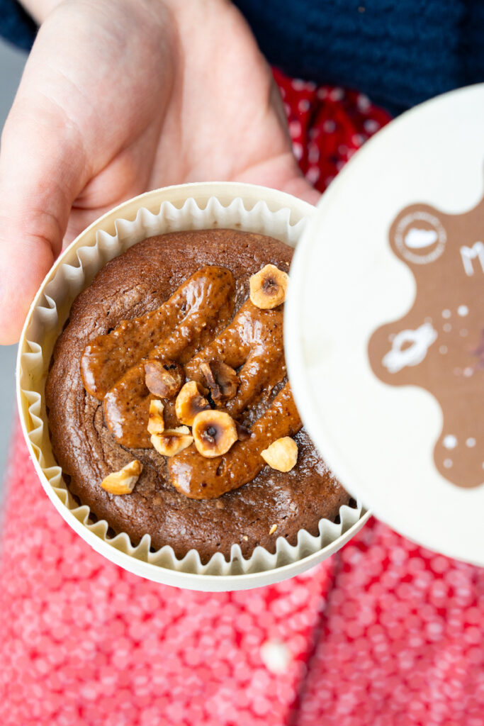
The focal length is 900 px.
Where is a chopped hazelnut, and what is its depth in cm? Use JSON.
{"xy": [268, 288], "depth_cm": 26.6}
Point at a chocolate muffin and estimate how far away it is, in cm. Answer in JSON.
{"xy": [188, 398], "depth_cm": 25.4}
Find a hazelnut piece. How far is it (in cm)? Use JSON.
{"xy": [213, 432], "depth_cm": 25.3}
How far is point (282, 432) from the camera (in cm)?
26.0
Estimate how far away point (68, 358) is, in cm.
26.7
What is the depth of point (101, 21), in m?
0.31
